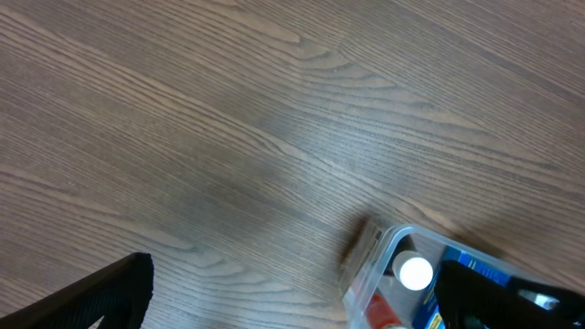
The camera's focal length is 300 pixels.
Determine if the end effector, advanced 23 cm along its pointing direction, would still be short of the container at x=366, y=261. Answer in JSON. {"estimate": false}
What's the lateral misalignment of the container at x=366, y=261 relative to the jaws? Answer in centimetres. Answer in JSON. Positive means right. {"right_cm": 7.5}
